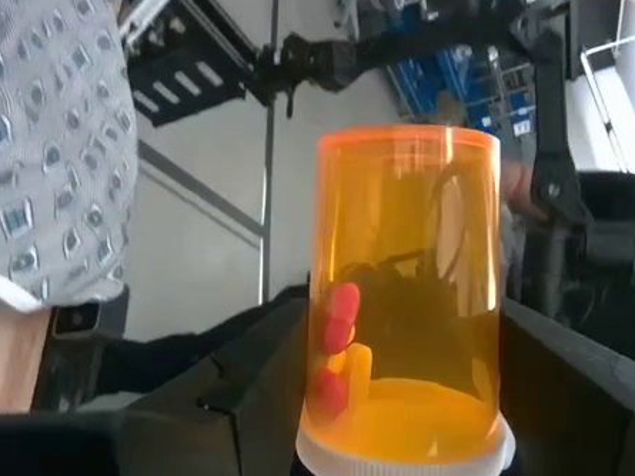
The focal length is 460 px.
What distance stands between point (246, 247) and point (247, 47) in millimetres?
1471

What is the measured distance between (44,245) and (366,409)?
0.284m

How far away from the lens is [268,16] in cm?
291.7

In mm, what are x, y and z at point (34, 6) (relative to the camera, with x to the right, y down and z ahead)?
(-198, -164, 342)

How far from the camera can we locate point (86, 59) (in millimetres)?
390

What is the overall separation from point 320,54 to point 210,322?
133.9cm

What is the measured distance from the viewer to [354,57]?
2.269 feet

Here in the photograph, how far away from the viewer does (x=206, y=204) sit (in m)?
1.968

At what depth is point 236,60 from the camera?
2.275ft

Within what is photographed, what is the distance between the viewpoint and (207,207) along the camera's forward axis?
1973mm

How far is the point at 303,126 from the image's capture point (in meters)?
3.025

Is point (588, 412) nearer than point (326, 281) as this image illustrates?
Yes

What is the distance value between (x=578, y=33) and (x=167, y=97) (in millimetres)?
5649

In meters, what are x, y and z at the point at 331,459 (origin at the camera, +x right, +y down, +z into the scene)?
(0.003, 0.043, 0.089)

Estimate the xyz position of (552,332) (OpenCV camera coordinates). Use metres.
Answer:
(0.043, 0.017, 0.080)

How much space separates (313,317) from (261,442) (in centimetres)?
3.1

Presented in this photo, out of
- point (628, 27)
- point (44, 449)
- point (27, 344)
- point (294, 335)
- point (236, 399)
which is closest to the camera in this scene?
point (44, 449)

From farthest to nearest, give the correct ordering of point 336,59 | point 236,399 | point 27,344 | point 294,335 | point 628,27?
point 628,27, point 336,59, point 27,344, point 294,335, point 236,399

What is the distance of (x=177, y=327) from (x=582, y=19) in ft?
17.878

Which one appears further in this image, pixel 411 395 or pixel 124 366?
pixel 124 366

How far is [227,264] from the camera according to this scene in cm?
200.1

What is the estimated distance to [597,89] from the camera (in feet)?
15.350

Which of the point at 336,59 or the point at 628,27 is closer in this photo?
the point at 336,59
